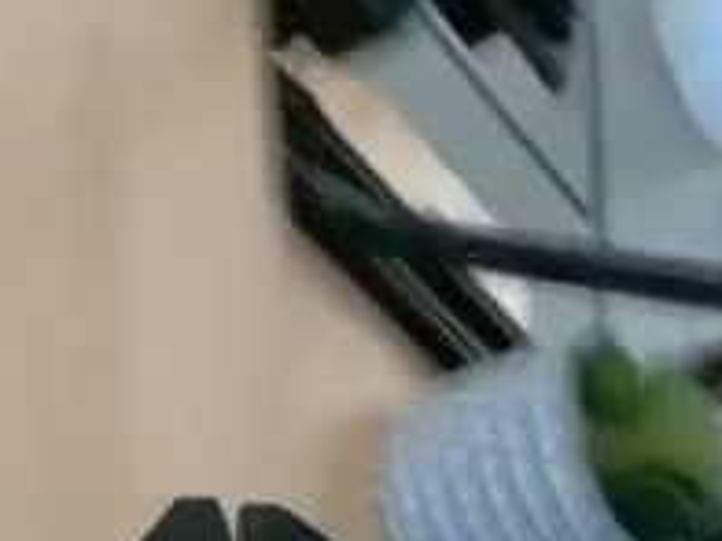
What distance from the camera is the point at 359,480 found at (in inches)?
26.53

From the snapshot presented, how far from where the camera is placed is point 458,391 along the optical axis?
0.70 meters

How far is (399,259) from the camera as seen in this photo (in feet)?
2.43

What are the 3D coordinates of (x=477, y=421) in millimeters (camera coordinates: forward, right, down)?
(668, 59, 83)

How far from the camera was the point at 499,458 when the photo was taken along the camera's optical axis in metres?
0.65

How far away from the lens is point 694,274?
0.78 meters

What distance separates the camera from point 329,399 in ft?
2.22

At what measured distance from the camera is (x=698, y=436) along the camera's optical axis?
2.105ft

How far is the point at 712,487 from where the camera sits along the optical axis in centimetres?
63.4

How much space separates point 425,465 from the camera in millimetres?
678
